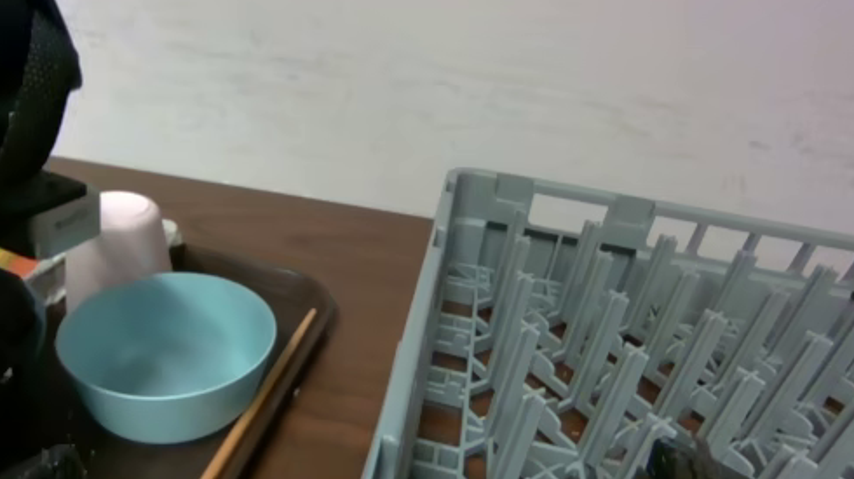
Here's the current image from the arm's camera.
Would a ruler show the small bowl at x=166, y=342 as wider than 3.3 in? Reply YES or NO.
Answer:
YES
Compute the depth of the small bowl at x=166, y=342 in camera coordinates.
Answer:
Its depth is about 37.1 cm.
